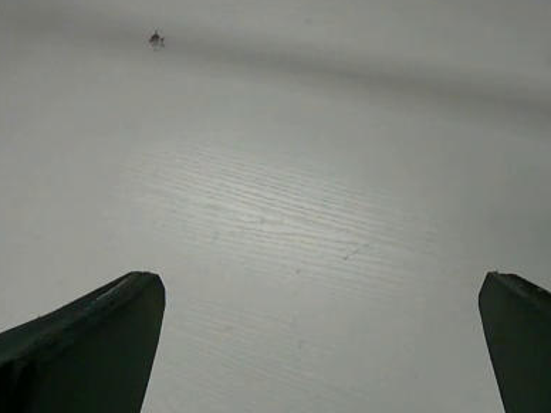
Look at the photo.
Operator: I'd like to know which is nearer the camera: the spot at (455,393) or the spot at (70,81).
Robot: spot at (455,393)
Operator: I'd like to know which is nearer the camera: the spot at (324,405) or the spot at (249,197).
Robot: spot at (324,405)
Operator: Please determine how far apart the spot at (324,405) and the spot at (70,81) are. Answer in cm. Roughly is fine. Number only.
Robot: 36
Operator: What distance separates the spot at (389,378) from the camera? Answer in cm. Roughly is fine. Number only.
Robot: 36
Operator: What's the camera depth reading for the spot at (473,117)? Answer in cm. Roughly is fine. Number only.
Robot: 40
